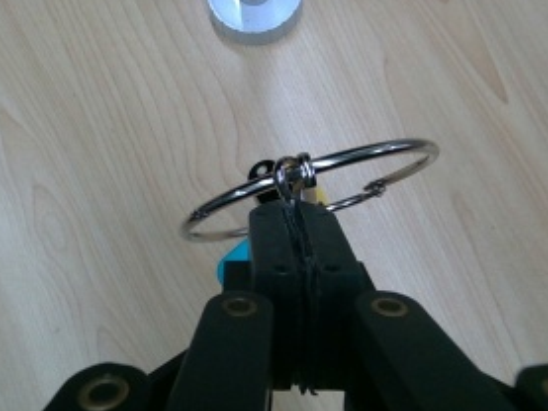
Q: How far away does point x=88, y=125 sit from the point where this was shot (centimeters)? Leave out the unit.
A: 26.1
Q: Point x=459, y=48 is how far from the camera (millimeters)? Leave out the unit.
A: 263
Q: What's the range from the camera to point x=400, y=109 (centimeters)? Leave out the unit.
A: 26.0
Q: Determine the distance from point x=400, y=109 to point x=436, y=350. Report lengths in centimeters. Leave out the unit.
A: 21.8
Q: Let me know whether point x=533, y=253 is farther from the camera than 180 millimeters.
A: yes
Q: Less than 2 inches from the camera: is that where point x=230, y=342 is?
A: no
